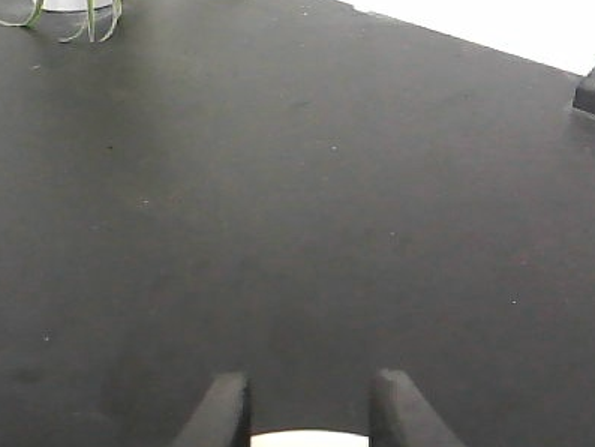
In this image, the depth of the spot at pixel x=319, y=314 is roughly 51.5 cm.
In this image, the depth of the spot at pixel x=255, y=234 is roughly 60.6 cm.
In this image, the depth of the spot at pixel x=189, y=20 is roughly 112.4 cm.
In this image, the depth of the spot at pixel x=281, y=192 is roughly 66.6 cm.
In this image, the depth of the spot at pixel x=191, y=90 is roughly 88.1 cm.
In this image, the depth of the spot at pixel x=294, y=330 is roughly 50.0 cm.
